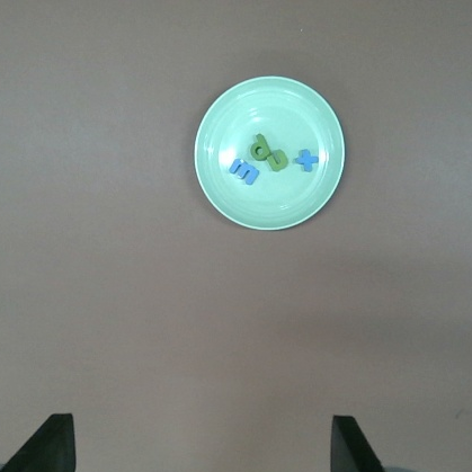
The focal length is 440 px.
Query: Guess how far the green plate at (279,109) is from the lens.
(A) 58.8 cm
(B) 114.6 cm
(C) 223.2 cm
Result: (A)
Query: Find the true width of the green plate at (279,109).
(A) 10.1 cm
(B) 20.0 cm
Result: (B)
